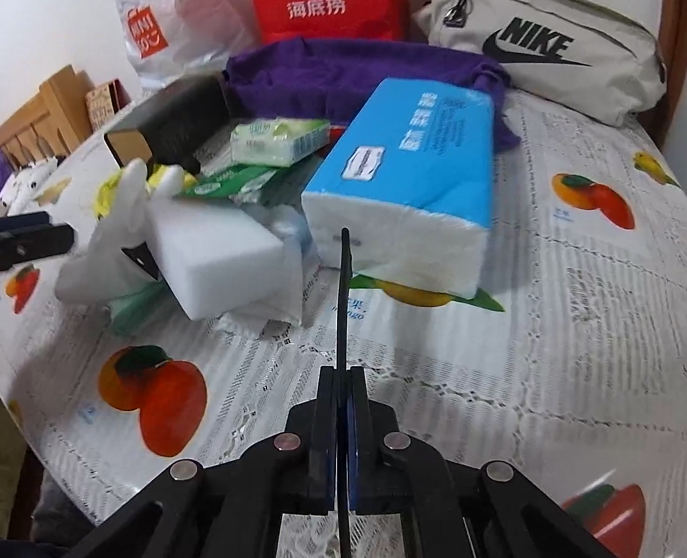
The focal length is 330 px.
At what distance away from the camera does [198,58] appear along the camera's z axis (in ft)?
1.384

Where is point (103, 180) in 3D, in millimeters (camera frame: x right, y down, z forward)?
(-286, -121, 305)

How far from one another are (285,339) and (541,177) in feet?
0.758

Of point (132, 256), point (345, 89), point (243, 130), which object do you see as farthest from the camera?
point (345, 89)

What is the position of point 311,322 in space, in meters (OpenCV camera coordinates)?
(-0.017, 0.023, 0.169)

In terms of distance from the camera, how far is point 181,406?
146 millimetres

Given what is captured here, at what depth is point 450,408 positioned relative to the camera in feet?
0.443

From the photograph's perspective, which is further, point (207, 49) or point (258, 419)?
point (207, 49)

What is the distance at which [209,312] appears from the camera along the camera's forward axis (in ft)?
0.488

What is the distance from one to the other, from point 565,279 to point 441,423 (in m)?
0.118

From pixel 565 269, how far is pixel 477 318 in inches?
2.95

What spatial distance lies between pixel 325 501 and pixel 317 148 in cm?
24.5

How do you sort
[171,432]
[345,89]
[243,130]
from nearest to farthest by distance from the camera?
[171,432] → [243,130] → [345,89]

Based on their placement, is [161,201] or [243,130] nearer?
[161,201]

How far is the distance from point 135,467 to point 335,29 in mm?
553

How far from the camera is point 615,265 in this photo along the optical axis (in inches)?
6.73

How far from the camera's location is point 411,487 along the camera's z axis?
6.0cm

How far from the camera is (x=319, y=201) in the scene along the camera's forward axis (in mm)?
150

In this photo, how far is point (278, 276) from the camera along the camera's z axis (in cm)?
15.9

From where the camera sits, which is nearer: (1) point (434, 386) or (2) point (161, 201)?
(1) point (434, 386)

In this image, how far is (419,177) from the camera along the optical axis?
0.143 meters

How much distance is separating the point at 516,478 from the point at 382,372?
9.3cm

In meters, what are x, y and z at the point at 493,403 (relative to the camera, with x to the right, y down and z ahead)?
(0.070, 0.057, 0.133)
